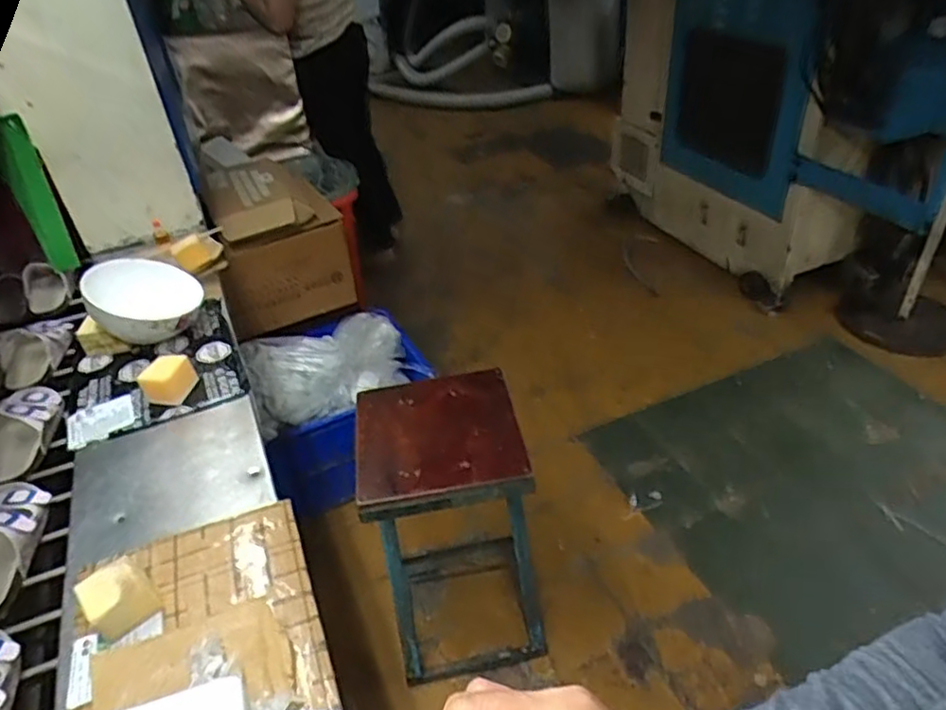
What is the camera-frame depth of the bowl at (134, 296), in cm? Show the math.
Opposite edges: (81, 296), (204, 296)
True size parallel to the image plane ≈ 20.2 cm
Size in pixels = 204 - 81 = 123 px
Focal length ≈ 640 px
Depth = focal length * true size / size in pixels = 640 * 20.2 / 123 = 105.1 cm
